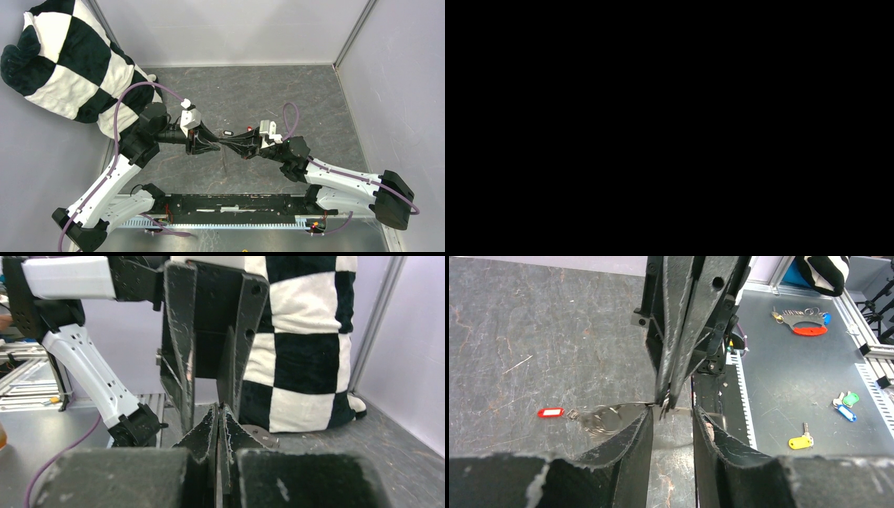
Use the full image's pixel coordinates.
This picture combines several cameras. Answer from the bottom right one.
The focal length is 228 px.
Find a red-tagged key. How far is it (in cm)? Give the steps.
Pixel: (550, 411)
Edges: (537, 413), (563, 411)
Apparent span = √((563 - 537)² + (413 - 411)²) = 26 px
True span ≈ 5.1 cm
Distance from the camera = focal length × true span / apparent span = 228 × 5.1 / 26 = 44.7 cm
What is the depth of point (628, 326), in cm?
60.0
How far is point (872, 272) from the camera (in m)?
1.077
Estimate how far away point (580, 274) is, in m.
0.689
